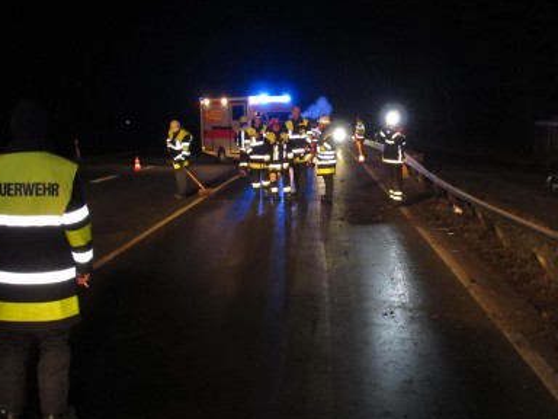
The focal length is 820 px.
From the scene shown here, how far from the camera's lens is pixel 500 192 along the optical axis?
2305 cm

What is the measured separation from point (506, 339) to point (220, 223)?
27.8 feet

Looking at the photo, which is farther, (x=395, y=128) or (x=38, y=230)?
(x=395, y=128)

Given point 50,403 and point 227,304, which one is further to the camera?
point 227,304

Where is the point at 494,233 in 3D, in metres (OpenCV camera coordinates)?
(3.26, 0.36, 12.28)

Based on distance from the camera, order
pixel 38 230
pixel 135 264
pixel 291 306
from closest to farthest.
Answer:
pixel 38 230, pixel 291 306, pixel 135 264

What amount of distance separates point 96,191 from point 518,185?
13.3 metres

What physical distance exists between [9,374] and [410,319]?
12.8 ft

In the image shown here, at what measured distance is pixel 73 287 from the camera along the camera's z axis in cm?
491

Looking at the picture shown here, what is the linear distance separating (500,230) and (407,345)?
5236 mm

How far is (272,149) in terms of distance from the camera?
18157 mm

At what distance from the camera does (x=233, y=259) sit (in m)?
11.0

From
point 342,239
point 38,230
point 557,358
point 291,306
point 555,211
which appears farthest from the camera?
point 555,211

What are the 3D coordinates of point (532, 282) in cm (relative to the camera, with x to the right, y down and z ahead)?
(282, 82, 901)

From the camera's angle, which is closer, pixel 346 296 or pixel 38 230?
pixel 38 230

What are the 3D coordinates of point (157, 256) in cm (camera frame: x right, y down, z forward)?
(-164, 64, 1126)

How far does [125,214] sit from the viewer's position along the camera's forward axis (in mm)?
16096

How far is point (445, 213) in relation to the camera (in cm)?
1572

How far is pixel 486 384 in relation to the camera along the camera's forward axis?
18.8 feet

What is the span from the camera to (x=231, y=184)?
23.4m

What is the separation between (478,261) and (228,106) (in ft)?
78.8

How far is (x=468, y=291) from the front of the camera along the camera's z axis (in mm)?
8806

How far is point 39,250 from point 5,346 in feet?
2.07
